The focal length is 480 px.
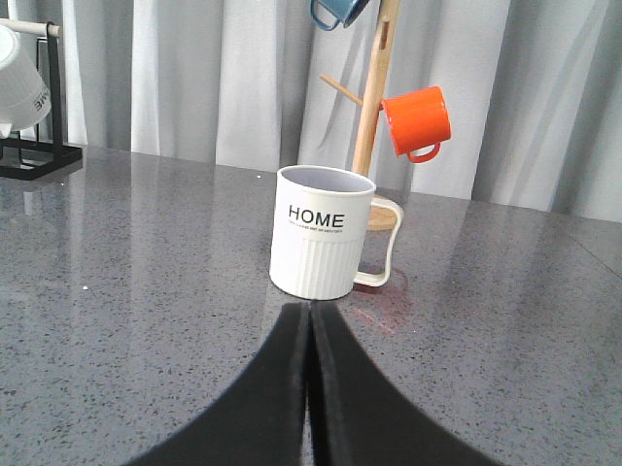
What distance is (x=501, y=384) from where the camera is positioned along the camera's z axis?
0.328 metres

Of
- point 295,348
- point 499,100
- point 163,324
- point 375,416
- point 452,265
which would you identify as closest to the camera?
point 375,416

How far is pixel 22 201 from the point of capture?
52.1cm

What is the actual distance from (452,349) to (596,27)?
1.781 ft

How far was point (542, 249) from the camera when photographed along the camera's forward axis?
1.950 feet

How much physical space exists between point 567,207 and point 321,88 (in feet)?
1.478

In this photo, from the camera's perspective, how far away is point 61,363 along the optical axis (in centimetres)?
29.3

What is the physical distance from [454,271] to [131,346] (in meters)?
0.322

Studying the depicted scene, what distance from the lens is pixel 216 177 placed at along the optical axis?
2.300 feet

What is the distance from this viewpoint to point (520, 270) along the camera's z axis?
521mm

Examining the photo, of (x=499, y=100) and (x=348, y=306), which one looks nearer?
(x=348, y=306)

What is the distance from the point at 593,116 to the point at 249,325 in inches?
25.90

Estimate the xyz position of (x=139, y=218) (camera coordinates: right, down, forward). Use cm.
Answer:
(-18.1, -0.3, 51.6)

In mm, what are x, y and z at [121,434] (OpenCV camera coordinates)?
(-96, 110, 251)

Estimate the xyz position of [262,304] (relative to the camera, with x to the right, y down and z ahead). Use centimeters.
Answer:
(-3.6, 6.6, 38.4)

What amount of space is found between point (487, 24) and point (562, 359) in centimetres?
47.7

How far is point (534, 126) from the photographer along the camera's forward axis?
0.713 meters

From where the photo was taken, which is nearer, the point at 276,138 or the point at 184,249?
the point at 184,249

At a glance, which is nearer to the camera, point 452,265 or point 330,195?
point 330,195

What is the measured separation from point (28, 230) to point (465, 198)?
600 mm

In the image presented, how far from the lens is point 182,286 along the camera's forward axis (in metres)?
0.394

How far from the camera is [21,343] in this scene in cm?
30.5

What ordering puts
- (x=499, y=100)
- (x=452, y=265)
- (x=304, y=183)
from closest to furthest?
1. (x=304, y=183)
2. (x=452, y=265)
3. (x=499, y=100)
